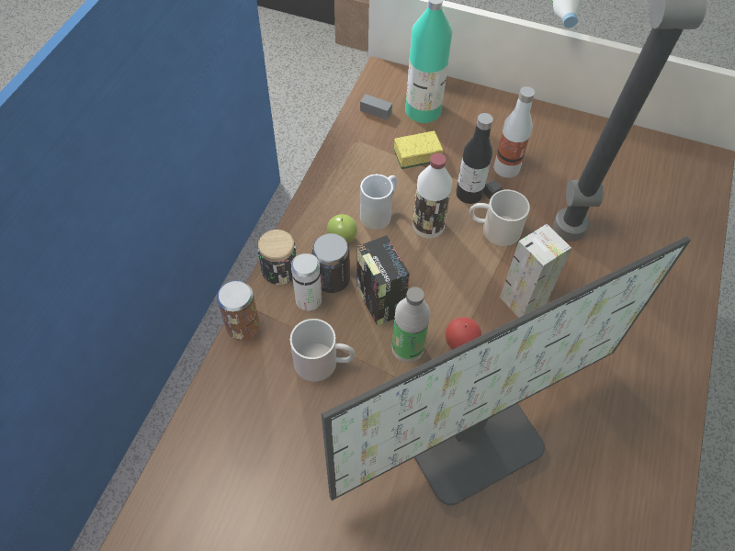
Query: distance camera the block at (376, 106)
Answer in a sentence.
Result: In this image, the depth of the block at (376, 106) is roughly 169 cm.
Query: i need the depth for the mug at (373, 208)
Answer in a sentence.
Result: The estimated depth of the mug at (373, 208) from the camera is 147 cm.
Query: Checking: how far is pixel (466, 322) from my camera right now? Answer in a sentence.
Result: Judging by eye, pixel (466, 322) is 134 cm from the camera.
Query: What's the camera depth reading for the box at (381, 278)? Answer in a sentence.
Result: Judging by eye, the box at (381, 278) is 128 cm from the camera.
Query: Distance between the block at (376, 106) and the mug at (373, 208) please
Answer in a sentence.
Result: A straight line from the block at (376, 106) to the mug at (373, 208) would be 35 cm long.
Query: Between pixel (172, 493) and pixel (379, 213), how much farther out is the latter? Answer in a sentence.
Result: In this image, pixel (379, 213) is behind pixel (172, 493) by roughly 27 cm.
